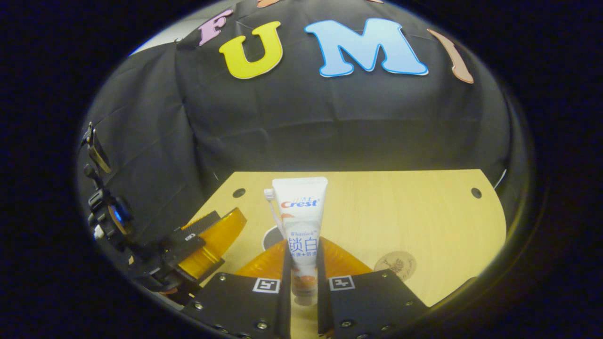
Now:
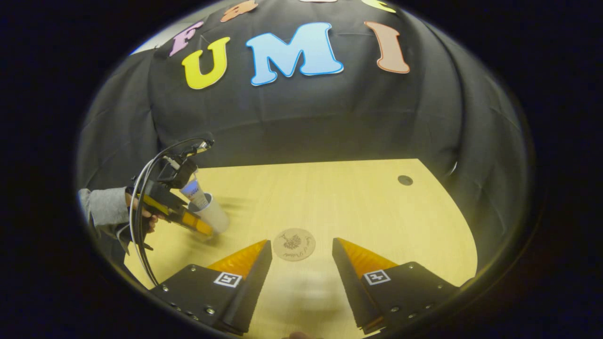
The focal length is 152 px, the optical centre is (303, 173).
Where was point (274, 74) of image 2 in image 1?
[350, 66]
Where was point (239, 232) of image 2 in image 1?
hidden
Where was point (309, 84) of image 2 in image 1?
[393, 83]
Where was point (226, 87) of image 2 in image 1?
[284, 77]
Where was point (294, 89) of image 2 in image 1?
[376, 86]
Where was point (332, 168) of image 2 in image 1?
[417, 179]
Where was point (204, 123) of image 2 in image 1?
[255, 119]
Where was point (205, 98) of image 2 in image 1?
[255, 89]
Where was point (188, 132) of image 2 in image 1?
[233, 129]
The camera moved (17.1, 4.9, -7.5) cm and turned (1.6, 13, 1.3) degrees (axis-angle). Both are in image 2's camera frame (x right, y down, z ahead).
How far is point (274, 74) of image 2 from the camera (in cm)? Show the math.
Match in image 1: (350, 66)
Lens distortion: too large to triangulate
Estimated depth: about 46.8 cm
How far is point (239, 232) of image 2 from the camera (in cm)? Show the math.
Match in image 1: hidden, so can't triangulate
Estimated depth: about 33.1 cm
